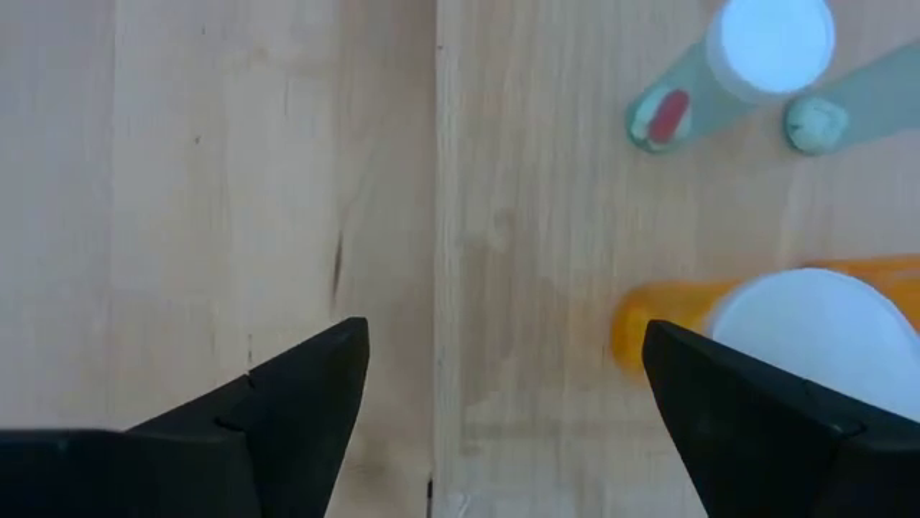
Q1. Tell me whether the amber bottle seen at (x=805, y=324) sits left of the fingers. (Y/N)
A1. N

